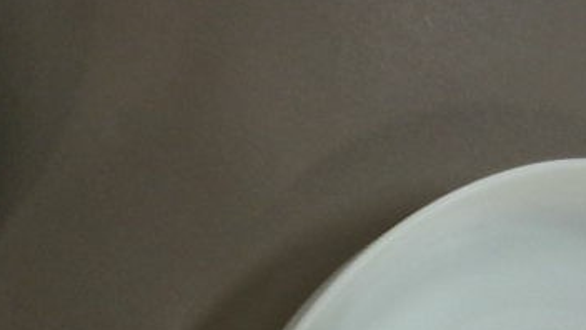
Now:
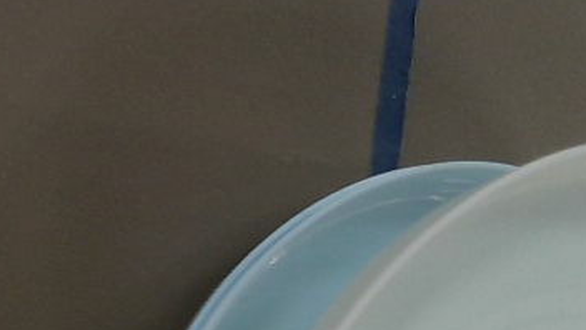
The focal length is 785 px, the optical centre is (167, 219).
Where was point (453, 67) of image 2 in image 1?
out of view
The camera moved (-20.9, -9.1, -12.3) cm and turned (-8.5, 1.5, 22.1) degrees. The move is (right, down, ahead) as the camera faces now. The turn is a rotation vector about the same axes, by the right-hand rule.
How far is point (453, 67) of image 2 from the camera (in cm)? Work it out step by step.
In image 1: out of view, so can't triangulate
Depth by eye ≈ 23.9 cm
